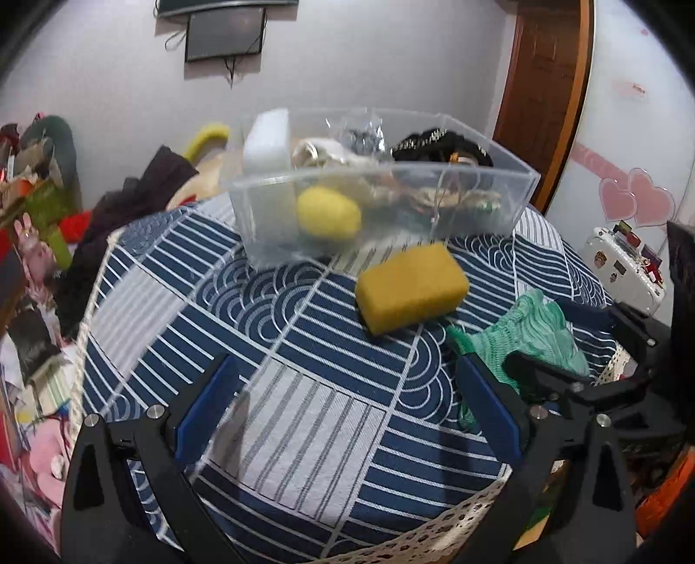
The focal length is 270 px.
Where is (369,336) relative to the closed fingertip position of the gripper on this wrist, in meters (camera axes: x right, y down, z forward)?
(0.013, -0.001, 0.028)

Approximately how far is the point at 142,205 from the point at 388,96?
153.4 cm

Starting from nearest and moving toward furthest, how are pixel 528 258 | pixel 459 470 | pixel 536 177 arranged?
pixel 459 470
pixel 536 177
pixel 528 258

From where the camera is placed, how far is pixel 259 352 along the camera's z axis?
145mm

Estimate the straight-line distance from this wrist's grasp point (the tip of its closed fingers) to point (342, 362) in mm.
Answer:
20

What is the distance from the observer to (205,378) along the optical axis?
3.36 inches

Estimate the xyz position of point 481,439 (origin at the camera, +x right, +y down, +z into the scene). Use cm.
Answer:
(7.3, 8.8, 11.5)

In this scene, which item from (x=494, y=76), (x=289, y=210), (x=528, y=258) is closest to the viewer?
(x=289, y=210)

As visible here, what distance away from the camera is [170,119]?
989 millimetres

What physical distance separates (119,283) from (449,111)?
216.2cm

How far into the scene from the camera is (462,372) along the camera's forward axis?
0.346 feet

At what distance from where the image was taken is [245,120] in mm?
219

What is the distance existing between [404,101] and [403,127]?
1584 mm

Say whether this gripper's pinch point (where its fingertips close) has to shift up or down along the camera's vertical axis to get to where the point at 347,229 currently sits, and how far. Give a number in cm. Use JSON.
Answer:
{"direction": "up", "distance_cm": 7.0}

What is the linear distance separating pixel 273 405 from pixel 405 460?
7.4 centimetres

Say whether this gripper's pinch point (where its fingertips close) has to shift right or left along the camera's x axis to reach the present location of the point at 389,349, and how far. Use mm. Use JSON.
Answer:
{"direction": "right", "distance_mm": 25}

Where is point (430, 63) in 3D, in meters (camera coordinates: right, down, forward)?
(0.556, -1.465, 1.294)

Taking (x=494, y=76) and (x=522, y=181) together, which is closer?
(x=522, y=181)

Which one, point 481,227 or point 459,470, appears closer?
point 459,470

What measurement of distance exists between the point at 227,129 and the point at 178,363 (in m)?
1.481

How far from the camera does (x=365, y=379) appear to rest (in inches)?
5.53

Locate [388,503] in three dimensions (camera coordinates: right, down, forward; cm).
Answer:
(1.9, 10.6, 9.3)

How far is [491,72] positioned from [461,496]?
2.515 m

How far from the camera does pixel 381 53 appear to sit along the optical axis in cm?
117.0

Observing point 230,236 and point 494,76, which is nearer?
point 230,236

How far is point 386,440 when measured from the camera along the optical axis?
0.118 metres

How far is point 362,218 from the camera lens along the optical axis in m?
0.175
